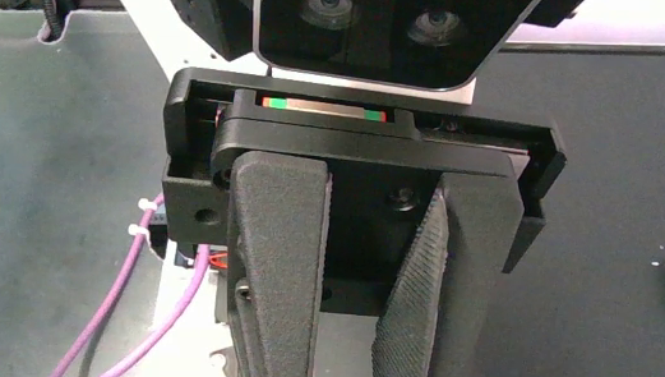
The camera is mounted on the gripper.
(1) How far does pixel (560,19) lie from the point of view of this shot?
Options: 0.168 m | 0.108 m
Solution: 0.108 m
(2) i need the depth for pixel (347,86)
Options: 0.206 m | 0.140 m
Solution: 0.140 m
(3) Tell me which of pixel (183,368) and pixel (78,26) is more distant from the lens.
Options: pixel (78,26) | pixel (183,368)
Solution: pixel (78,26)
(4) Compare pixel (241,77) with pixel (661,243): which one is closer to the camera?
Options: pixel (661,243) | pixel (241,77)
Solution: pixel (241,77)
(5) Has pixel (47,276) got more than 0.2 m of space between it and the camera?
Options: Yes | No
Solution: Yes
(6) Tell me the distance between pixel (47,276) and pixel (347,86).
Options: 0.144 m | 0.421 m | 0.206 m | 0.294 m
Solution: 0.421 m
